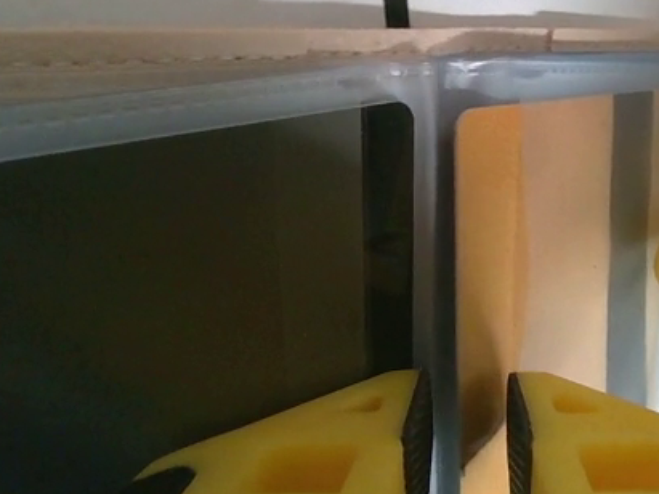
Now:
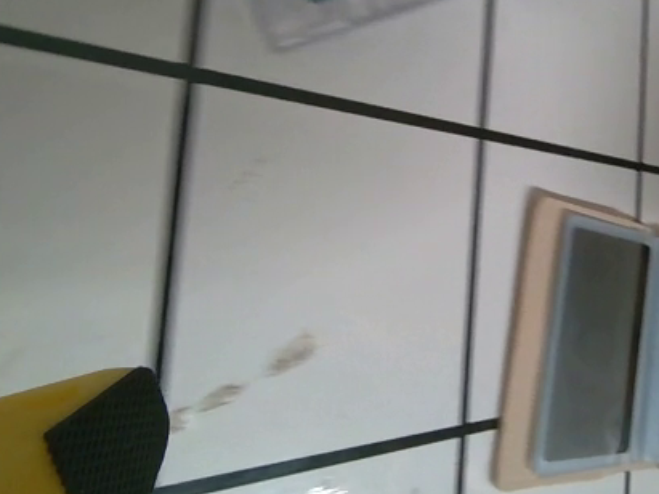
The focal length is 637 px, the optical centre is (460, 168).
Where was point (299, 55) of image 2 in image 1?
out of view
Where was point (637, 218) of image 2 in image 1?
[396, 9]
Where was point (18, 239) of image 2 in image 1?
out of view
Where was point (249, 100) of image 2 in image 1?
out of view
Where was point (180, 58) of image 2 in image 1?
out of view
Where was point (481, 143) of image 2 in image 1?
out of view
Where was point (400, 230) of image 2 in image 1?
out of view
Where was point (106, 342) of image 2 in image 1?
out of view
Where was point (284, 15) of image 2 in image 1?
out of view
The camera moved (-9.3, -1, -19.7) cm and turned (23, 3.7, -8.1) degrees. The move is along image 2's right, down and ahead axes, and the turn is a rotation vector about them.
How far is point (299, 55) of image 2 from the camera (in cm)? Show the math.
Match in image 1: out of view, so can't triangulate
Depth by eye ~ 17.5 cm
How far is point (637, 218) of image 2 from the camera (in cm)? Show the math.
Match in image 1: (396, 9)
Lens distortion: small
Without the rotation = (396, 9) rotated by (-23, -3.7, 8.1) degrees = (360, 257)
Parallax in x = 360 - 637 = -277 px
Pixels from centre = 360 - 460 = -100 px
Depth = (focal length * move right - pixels from centre * move ahead) / parallax = (637 * (-9.3) - (-100) * (-19.7)) / (-277) = (-5924.1 - 1970) / (-277) = -7894.1 / (-277) = 28.5 cm
